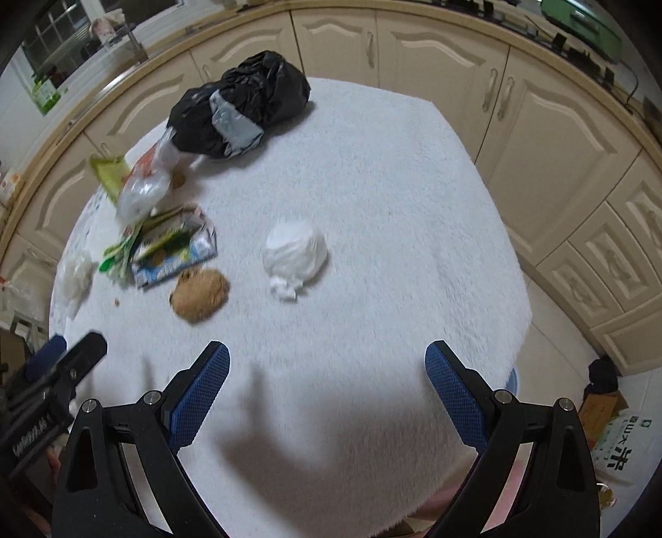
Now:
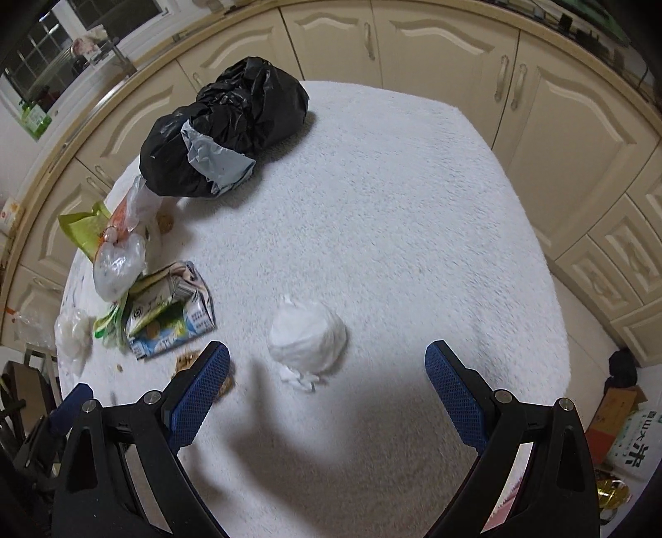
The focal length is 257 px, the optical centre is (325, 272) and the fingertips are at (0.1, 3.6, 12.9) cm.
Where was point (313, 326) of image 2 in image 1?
[301, 233]
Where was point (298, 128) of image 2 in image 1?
[299, 111]
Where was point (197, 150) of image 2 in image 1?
[221, 114]
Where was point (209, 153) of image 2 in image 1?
[229, 118]
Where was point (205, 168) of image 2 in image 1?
[224, 129]
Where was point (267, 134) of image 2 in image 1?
[275, 111]
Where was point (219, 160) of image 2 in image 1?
[237, 125]
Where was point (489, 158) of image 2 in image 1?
[452, 138]
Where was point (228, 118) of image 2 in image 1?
[246, 95]
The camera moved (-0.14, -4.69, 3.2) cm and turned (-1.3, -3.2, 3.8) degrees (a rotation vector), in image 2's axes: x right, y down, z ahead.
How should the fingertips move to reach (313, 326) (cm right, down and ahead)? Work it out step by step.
Match in image 1: (301, 233)
Lens distortion: small
Without the rotation = (301, 233) rotated by (1.3, 3.2, -3.8) degrees = (313, 228)
Disparity in y = 228 − 326 = -98 px
Pixels from centre = 228 − 272 = -44 px
Depth = (focal length × move down − pixels from centre × move ahead) ÷ disparity = (257 × (-4.69) − (-44) × 3.2) ÷ (-98) = (-1205.33 − (-140.8)) ÷ (-98) = -1064.53 ÷ (-98) = 10.9 cm
Right of the camera = (x − centre x) × depth ÷ focal length = (313 − 325) × 10.9 ÷ 257 = -0.5 cm
Down from the camera = (y − centre y) × depth ÷ focal length = (326 − 272) × 10.9 ÷ 257 = 2.3 cm
Offset = (right, down, depth) − fingertips = (-0.5, 2.3, 10.9) − (0.1, 3.6, 12.9) = (-0.6, -1.3, -2.0) cm
Is that point where the fingertips would close? maybe
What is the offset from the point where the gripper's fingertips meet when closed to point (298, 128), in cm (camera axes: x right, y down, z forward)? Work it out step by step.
Match in image 1: (299, 111)
Lens distortion: too large to triangulate
Depth ≈ 18.7 cm
Right of the camera ≈ -2.2 cm
Down from the camera ≈ -11.8 cm
Offset = (right, down, depth) − fingertips = (-2.2, -11.8, 18.7) − (0.1, 3.6, 12.9) = (-2.3, -15.4, 5.8) cm
Is that point where the fingertips would close? no
